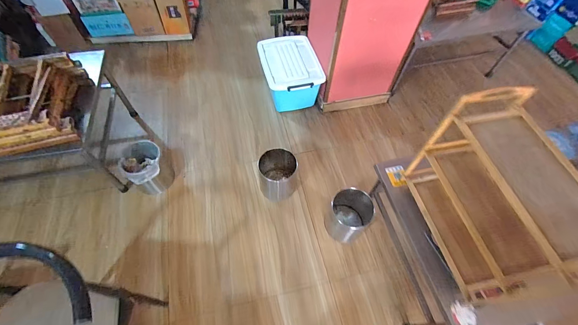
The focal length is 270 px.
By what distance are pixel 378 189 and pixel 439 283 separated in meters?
0.464

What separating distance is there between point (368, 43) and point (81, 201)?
1889mm

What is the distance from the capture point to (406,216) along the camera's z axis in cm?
106.6

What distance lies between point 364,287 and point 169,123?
58.54 inches

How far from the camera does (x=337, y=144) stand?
68.12 inches

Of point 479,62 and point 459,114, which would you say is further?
point 479,62

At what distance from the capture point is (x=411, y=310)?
4.204ft

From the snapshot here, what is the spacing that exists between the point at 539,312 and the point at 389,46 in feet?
4.690

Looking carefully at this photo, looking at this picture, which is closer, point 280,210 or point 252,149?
point 280,210

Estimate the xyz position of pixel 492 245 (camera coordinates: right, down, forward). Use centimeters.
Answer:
(60.3, 24.7, 80.4)

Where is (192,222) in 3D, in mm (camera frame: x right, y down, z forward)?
(-520, 321, 1460)

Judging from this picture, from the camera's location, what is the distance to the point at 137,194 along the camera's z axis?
1.505 metres

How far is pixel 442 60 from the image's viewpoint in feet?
6.885

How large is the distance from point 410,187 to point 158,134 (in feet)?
4.776

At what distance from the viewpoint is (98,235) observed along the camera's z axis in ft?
4.593

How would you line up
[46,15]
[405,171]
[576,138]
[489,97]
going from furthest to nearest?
[46,15] > [576,138] > [405,171] > [489,97]

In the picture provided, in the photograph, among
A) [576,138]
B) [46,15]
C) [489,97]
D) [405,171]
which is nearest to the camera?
[489,97]

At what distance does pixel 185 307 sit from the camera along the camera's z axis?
1250 millimetres

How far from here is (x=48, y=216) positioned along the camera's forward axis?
4.682ft

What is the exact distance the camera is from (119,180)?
1454 millimetres

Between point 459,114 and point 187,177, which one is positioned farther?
point 187,177

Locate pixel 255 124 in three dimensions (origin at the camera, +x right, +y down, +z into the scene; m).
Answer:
(-0.218, -0.247, 1.781)

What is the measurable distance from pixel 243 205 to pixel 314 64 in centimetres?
95.3
